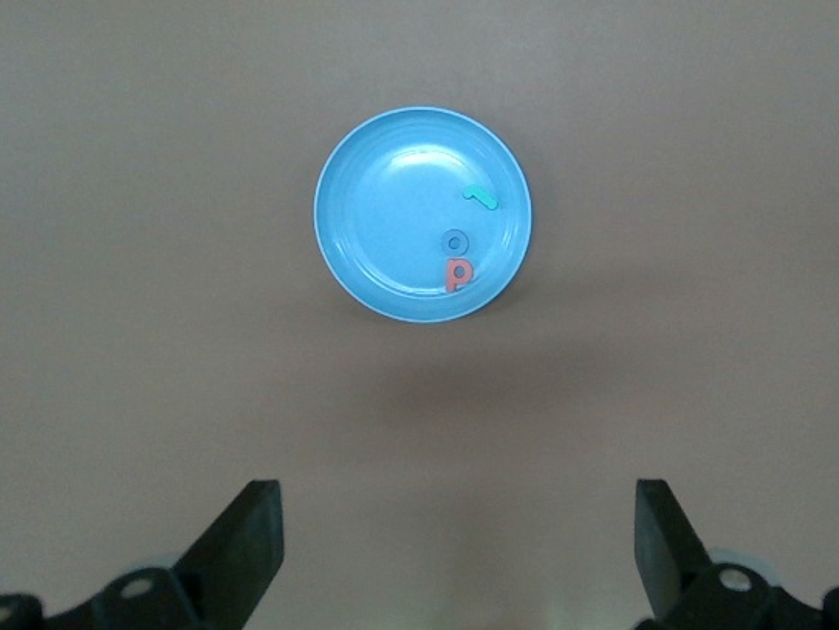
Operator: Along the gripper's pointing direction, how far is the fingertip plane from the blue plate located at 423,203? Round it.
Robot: 16 inches
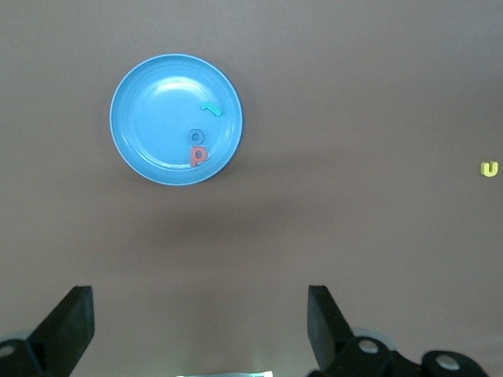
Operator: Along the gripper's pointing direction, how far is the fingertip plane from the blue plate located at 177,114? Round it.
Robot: 16 inches
